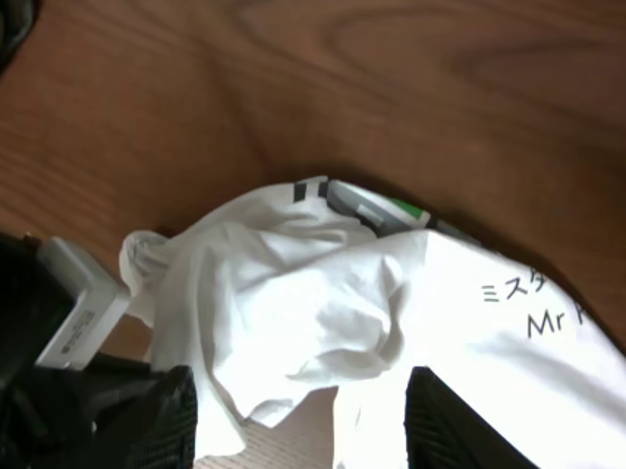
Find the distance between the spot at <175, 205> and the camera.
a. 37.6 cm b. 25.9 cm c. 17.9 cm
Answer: a.
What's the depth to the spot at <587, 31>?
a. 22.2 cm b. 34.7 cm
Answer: b.
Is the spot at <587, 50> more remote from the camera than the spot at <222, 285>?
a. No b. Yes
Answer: b.
